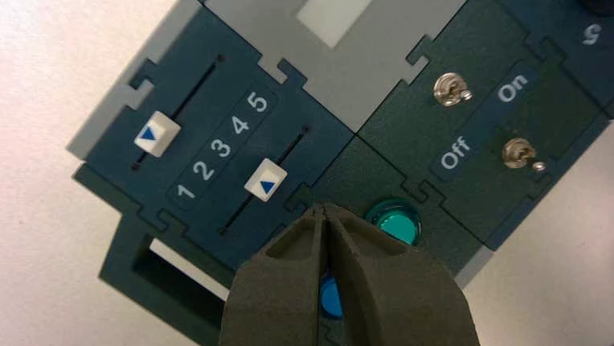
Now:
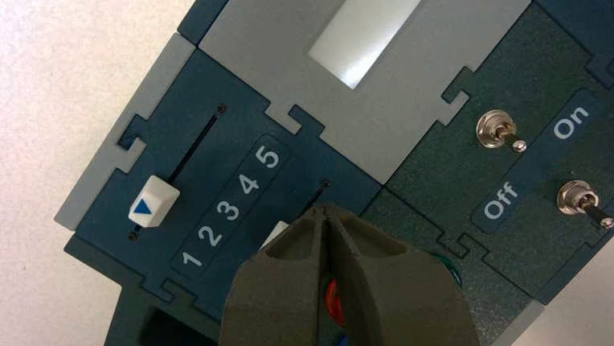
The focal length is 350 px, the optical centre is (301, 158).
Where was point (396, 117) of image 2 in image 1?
[368, 75]
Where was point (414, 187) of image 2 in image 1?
[381, 137]
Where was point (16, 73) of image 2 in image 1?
[31, 37]
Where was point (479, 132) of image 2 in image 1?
[436, 91]
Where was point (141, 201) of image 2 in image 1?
[148, 129]
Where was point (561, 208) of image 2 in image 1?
[506, 162]
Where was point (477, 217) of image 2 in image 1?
[435, 167]
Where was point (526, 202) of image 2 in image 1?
[477, 155]
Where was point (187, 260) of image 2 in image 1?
[182, 192]
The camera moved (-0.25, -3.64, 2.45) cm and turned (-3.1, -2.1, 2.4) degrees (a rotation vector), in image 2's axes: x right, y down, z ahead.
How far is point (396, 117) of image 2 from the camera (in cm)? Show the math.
Same point in image 1: (368, 75)
Lens distortion: small
Corrected for the turn = (368, 75) rotated by (3.1, 2.1, -2.4) degrees = (378, 51)
Shift in y = 51 - 117 = -66 px
Pixels from centre = 51 - 158 = -107 px
Depth = (focal length * move down - pixels from centre * move ahead) / shift = (350 * (-3.64) - (-107) * 2.45) / (-66) = (-1274 - (-262.15)) / (-66) = -1011.85 / (-66) = 15.3 cm
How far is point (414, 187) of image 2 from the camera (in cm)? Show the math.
Same point in image 1: (381, 137)
Lens distortion: small
Corrected for the turn = (381, 137) rotated by (3.1, 2.1, -2.4) degrees = (394, 114)
Shift in y = 114 - 187 = -73 px
Pixels from centre = 114 - 158 = -44 px
Depth = (focal length * move down - pixels from centre * move ahead) / shift = (350 * (-3.64) - (-44) * 2.45) / (-73) = (-1274 - (-107.8)) / (-73) = -1166.2 / (-73) = 16.0 cm
